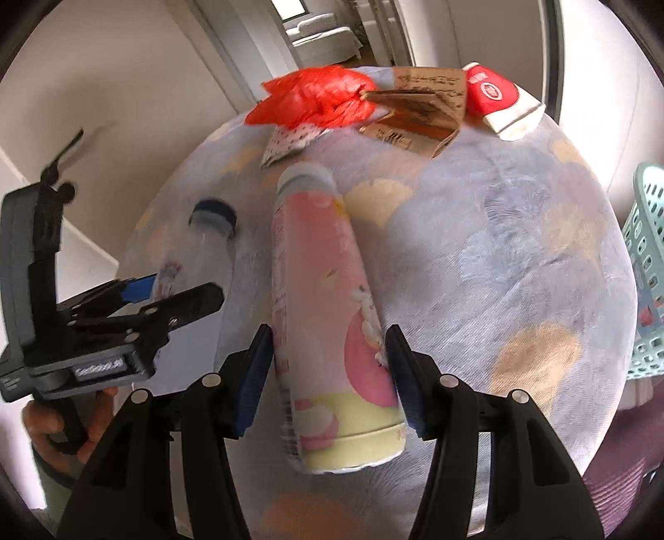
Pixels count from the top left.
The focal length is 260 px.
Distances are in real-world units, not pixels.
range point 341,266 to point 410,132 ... 149 mm.
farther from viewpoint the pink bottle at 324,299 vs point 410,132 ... Point 410,132.
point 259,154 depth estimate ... 259 mm.
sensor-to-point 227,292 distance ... 180 mm.
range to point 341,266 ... 112 mm.
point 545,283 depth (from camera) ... 107 mm.
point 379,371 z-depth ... 87 mm.
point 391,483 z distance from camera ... 92 mm.
